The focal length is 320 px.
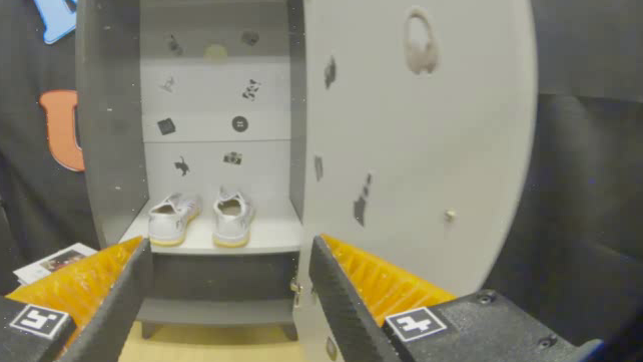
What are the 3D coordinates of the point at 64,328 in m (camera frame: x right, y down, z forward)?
(-0.064, 0.055, 0.060)

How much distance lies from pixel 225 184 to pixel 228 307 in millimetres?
336

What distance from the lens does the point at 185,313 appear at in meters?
0.59

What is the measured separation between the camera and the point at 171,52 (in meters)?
0.62

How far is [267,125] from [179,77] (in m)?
0.24

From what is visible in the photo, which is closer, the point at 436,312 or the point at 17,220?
the point at 436,312

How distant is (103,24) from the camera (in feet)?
1.28

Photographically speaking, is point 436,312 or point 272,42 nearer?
point 436,312

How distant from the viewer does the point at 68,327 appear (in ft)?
0.20

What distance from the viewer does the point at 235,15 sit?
0.63m

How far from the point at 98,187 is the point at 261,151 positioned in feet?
1.26

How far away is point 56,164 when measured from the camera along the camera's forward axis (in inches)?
30.64

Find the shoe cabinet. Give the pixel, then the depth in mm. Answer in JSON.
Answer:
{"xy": [194, 81], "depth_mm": 655}

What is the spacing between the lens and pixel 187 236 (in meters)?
0.56

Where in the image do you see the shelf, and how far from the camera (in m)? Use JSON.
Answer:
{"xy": [269, 237], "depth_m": 0.604}

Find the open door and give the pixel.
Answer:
(415, 71)

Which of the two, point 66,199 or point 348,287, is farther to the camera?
point 66,199

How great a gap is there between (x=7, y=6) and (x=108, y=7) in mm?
726

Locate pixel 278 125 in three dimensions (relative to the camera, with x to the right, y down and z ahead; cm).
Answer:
(-9.8, -14.7, 73.8)

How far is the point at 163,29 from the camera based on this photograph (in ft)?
1.95
